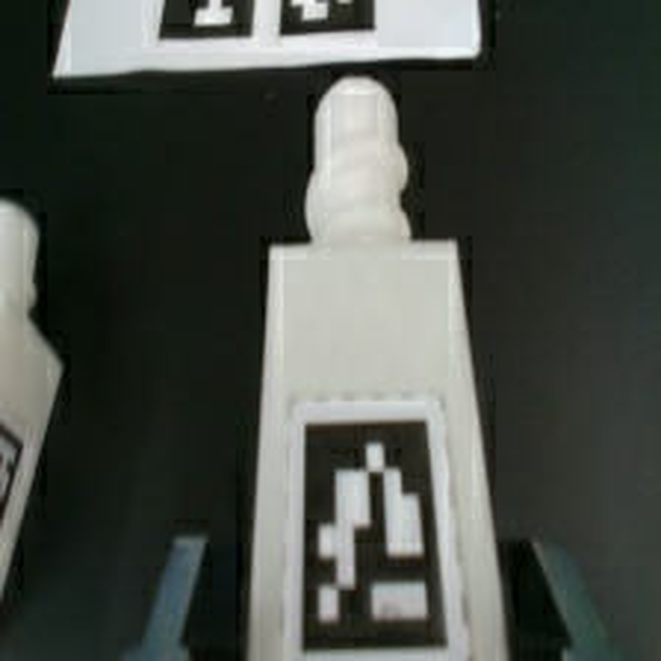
the point at [576, 42] camera distance	22.4 cm
the point at [506, 278] z distance from camera	19.1 cm
estimated depth of the point at [116, 600]	16.6 cm
the point at [553, 134] distance from lens	21.0 cm
